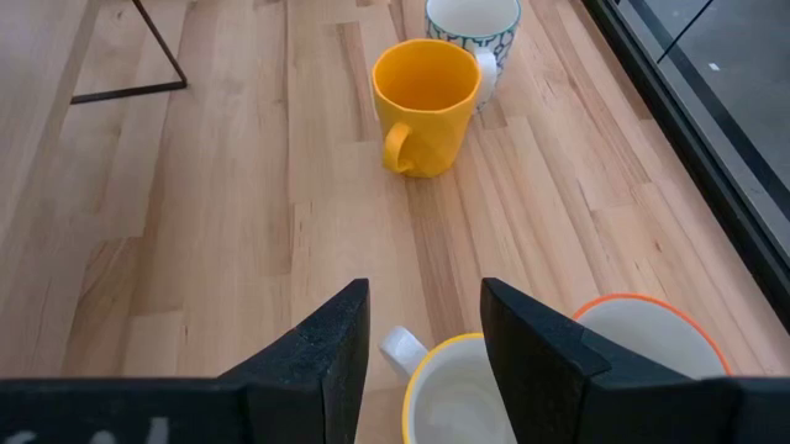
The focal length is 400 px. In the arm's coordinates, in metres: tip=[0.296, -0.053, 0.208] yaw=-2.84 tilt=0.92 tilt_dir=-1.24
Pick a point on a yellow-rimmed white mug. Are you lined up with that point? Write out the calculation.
Yellow-rimmed white mug: pixel (453, 413)
Spot straight below the gripper: (424, 375)
Offset right in the image ≈ 0.020 m
Offset up in the image ≈ -0.011 m
Image right, in the arm's axes = (cos(yaw), sin(yaw)) = (cos(-2.84), sin(-2.84)) = (-0.955, -0.297)
Image up, in the arm's axes = (-sin(yaw), cos(yaw)) = (0.297, -0.955)
Move = offset right * image right + offset up * image up = 0.020 * (-0.955, -0.297) + (-0.011) * (0.297, -0.955) = (-0.022, 0.005) m
Target = tip + move = (0.296, -0.053) + (-0.022, 0.005) = (0.274, -0.048) m
Distance to move = sqrt((-0.022)^2 + 0.005^2) = 0.023 m
Lined up (within 0.02 m)? 0.023 >= 0.02, so no
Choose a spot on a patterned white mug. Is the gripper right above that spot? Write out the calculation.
Patterned white mug: pixel (475, 24)
Spot straight below the gripper: (424, 375)
Offset right in the image ≈ 0.057 m
Offset up in the image ≈ 0.298 m
Image right, in the arm's axes = (cos(yaw), sin(yaw)) = (cos(-2.84), sin(-2.84)) = (-0.955, -0.297)
Image up, in the arm's axes = (-sin(yaw), cos(yaw)) = (0.297, -0.955)
Move = offset right * image right + offset up * image up = 0.057 * (-0.955, -0.297) + 0.298 * (0.297, -0.955) = (0.034, -0.302) m
Target = tip + move = (0.296, -0.053) + (0.034, -0.302) = (0.330, -0.355) m
Distance to move = sqrt(0.034^2 + (-0.302)^2) = 0.304 m
Lined up (within 0.02 m)? 0.304 >= 0.02, so no
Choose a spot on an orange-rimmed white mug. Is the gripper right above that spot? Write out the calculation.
Orange-rimmed white mug: pixel (635, 320)
Spot straight below the gripper: (424, 375)
Offset right in the image ≈ 0.122 m
Offset up in the image ≈ 0.031 m
Image right, in the arm's axes = (cos(yaw), sin(yaw)) = (cos(-2.84), sin(-2.84)) = (-0.955, -0.297)
Image up, in the arm's axes = (-sin(yaw), cos(yaw)) = (0.297, -0.955)
Move = offset right * image right + offset up * image up = 0.122 * (-0.955, -0.297) + 0.031 * (0.297, -0.955) = (-0.107, -0.066) m
Target = tip + move = (0.296, -0.053) + (-0.107, -0.066) = (0.189, -0.119) m
Distance to move = sqrt((-0.107)^2 + (-0.066)^2) = 0.126 m
Lined up (within 0.02 m)? 0.126 >= 0.02, so no
